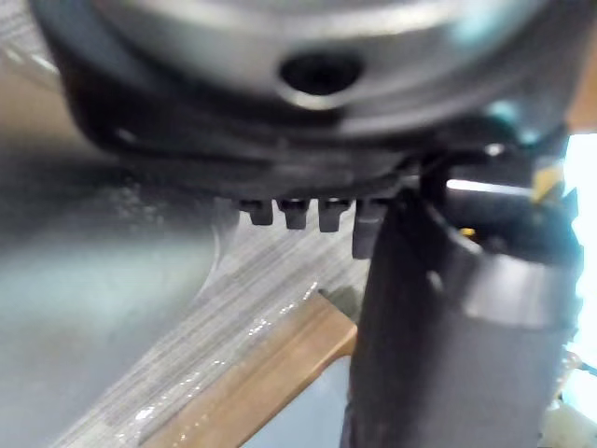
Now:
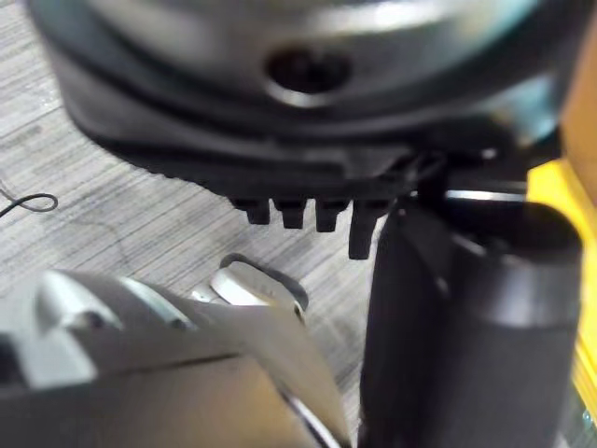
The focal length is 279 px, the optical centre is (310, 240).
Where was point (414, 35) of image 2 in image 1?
moved
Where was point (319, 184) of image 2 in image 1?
on the gripper
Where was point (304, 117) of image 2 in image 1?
moved
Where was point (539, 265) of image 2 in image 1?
moved
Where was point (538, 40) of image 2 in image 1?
on the gripper
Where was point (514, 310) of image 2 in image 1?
moved
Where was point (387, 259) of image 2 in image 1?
on the gripper
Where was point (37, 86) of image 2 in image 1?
out of view
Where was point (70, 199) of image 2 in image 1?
out of view
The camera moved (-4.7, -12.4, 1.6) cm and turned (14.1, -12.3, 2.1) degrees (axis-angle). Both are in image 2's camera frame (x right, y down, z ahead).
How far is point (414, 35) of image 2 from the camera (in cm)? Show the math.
Same point in image 1: it moved, so can't triangulate
Estimated depth ≈ 3.9 cm
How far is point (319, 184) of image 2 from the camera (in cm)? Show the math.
Same point in image 1: it moves with the camera, so can't triangulate
Estimated depth ≈ 6.2 cm
